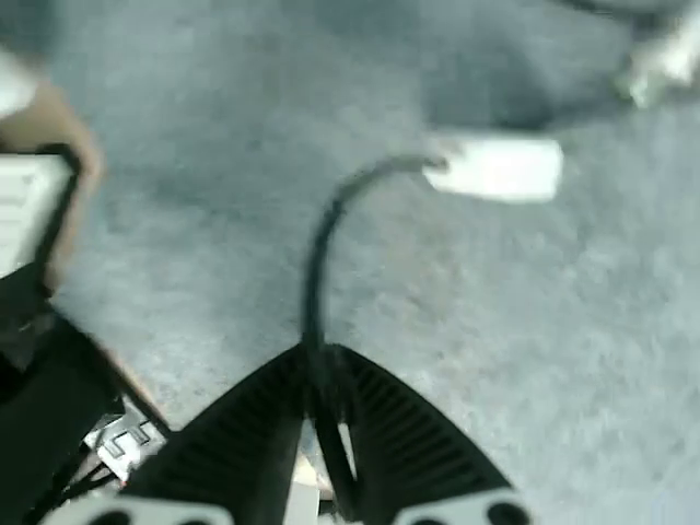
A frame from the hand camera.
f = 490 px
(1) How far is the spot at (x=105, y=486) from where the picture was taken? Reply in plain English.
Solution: Roughly 26.5 cm.
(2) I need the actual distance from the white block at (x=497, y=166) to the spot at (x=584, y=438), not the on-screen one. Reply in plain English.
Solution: My estimate is 15.6 cm.
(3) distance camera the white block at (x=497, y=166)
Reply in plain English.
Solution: Looks like 21.0 cm.
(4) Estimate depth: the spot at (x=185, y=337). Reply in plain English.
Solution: Somewhere near 23.7 cm.
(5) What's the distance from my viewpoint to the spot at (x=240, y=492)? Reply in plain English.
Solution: I'd say 8.0 cm.
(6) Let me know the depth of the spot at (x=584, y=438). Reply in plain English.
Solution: Depth: 26.2 cm.
